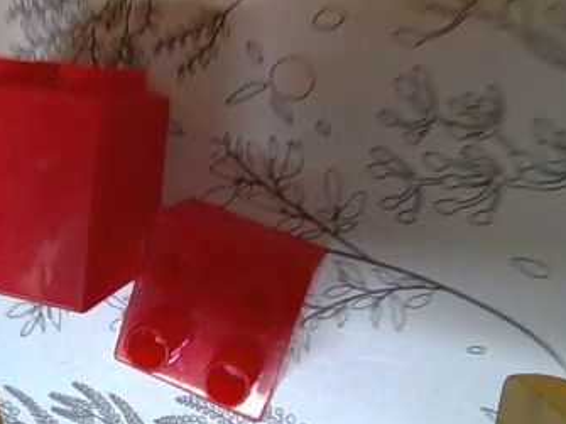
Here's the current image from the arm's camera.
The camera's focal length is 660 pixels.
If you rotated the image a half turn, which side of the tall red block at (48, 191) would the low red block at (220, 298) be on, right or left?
left
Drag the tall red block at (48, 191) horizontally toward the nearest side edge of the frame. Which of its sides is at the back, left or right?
right
